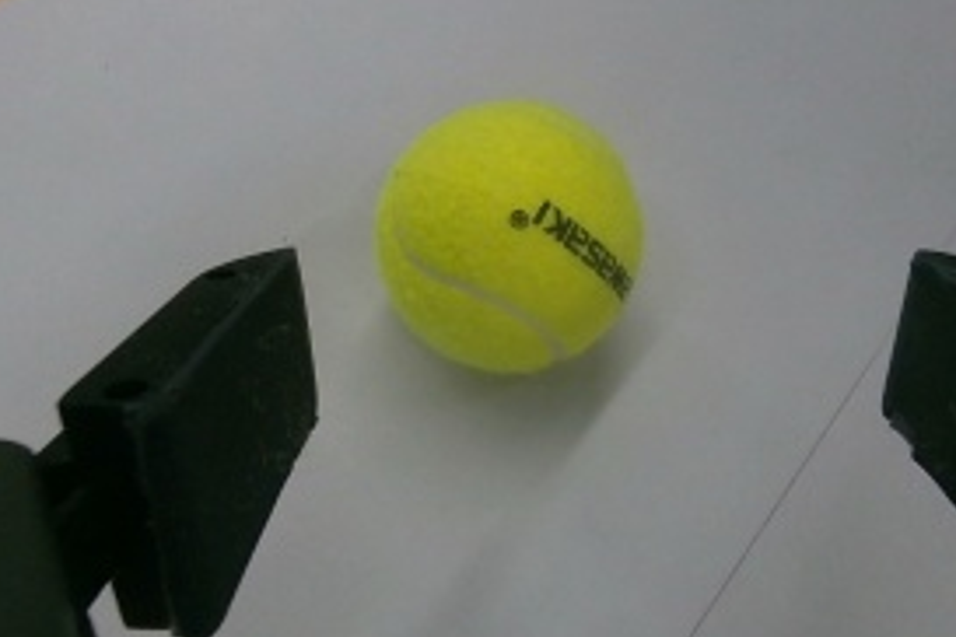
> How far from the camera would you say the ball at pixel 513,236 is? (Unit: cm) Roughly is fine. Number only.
16
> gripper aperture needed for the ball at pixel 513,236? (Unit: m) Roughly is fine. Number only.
0.06
